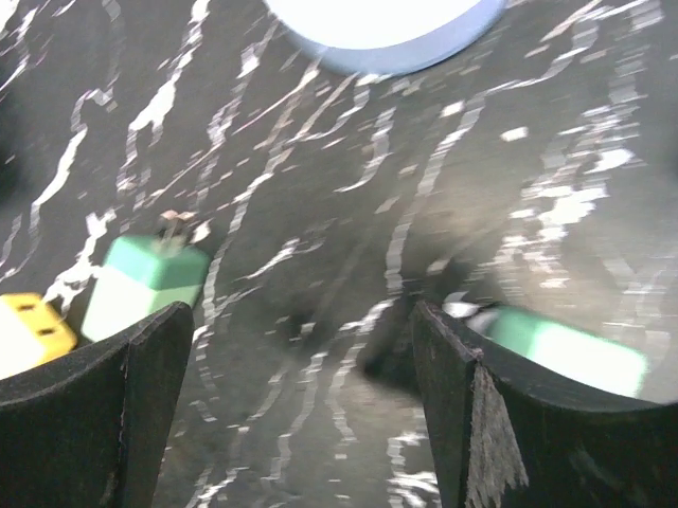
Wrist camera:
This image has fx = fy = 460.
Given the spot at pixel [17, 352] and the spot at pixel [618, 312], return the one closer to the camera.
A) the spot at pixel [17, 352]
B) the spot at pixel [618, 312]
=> B
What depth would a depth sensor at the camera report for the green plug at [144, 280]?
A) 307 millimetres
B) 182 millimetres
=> B
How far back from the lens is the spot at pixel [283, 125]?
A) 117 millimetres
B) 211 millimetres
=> B
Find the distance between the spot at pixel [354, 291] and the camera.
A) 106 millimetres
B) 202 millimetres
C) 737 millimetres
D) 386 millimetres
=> B
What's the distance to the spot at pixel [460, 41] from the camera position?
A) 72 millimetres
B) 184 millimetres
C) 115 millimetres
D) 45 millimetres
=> B
